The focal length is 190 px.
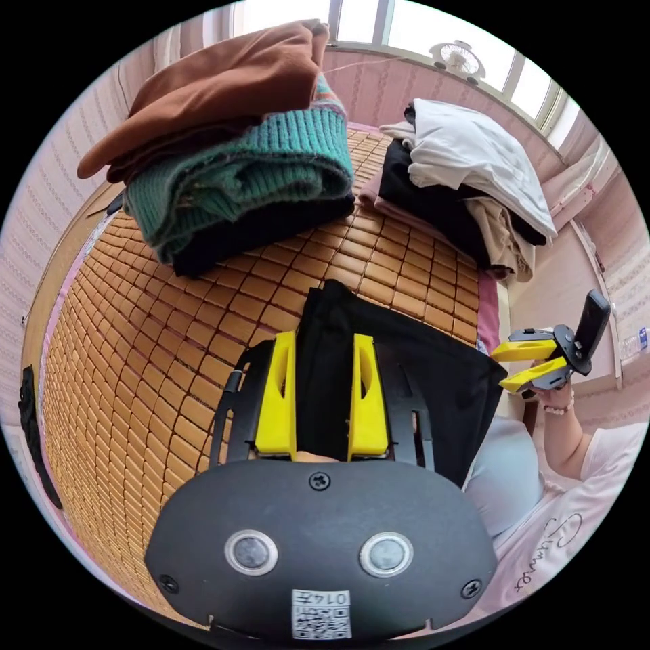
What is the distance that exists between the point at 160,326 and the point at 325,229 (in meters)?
0.280

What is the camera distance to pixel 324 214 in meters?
0.226

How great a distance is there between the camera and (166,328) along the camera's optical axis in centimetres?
21.2

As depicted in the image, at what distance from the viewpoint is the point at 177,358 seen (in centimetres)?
20.0

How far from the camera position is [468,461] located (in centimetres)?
15.9

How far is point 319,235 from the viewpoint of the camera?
25.8 cm

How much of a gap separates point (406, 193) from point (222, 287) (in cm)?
28.4

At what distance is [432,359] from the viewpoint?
201 mm

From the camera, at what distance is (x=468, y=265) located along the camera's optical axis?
0.264m

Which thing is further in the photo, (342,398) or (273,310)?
(273,310)

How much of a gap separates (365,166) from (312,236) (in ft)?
0.911

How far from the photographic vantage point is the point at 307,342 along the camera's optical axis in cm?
20.1

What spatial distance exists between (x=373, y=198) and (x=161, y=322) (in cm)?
36.9

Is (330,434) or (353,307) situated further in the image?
(353,307)

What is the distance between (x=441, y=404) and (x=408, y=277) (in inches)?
6.72

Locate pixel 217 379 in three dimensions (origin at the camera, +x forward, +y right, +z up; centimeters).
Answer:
(19.4, -12.4, -5.4)

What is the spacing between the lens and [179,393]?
0.186 metres

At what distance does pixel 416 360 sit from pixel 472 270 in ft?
0.697

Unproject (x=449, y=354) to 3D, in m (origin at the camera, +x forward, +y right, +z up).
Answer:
(0.203, 0.149, -0.027)

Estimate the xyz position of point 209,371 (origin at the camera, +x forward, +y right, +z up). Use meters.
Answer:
(0.197, -0.137, -0.046)
